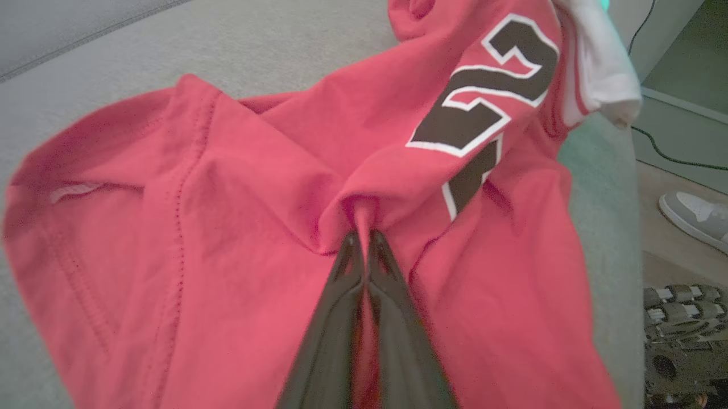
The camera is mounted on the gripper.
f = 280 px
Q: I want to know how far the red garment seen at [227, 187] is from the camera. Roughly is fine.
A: 11 centimeters
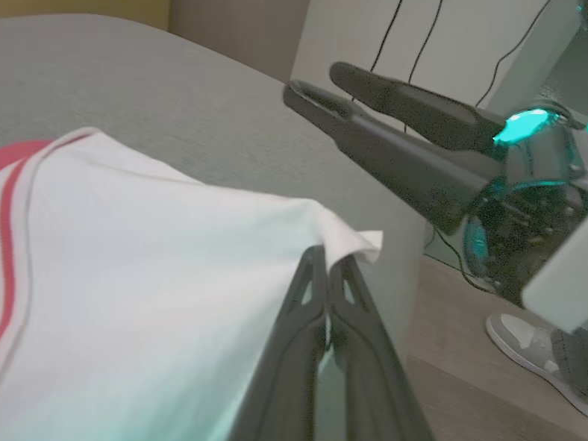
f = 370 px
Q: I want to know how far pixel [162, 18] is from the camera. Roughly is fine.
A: 76 centimeters
